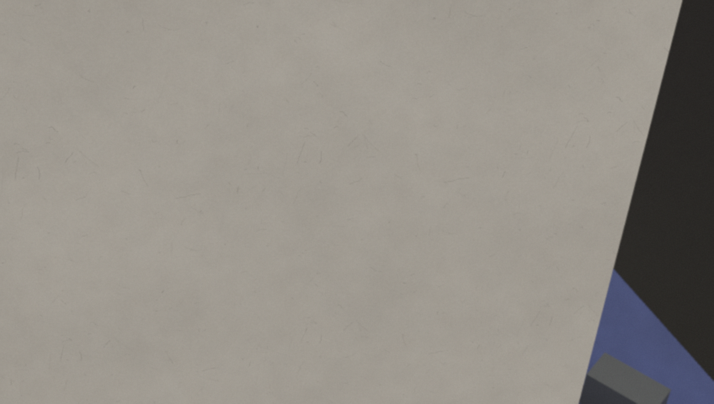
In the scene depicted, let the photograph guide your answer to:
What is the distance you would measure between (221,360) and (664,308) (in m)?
1.240

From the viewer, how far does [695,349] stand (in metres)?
1.470

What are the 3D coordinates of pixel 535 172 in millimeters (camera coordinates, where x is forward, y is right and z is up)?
(328, 54, 9)

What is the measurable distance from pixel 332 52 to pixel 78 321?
12.8 cm

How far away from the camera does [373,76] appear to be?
297mm

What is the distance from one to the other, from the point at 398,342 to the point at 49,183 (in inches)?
5.18

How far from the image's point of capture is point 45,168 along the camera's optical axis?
30.5 cm

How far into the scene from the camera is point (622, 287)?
961 millimetres

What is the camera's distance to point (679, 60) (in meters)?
1.333

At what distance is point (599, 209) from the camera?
34.2cm

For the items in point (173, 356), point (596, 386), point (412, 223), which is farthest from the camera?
point (596, 386)

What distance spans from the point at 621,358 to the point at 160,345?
2.019 ft

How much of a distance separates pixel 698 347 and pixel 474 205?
1221 mm

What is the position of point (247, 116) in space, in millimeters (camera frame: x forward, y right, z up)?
(301, -30, 24)

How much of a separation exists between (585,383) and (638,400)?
0.043 meters

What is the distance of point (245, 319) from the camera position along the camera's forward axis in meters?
0.357

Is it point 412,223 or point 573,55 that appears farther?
point 412,223

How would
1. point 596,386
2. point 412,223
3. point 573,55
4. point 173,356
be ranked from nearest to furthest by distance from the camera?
point 573,55
point 412,223
point 173,356
point 596,386

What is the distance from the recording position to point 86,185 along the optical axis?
311mm

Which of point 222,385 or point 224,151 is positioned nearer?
point 224,151

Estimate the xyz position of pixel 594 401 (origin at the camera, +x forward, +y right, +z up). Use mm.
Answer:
(853, 187, -157)

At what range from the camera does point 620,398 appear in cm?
83.1
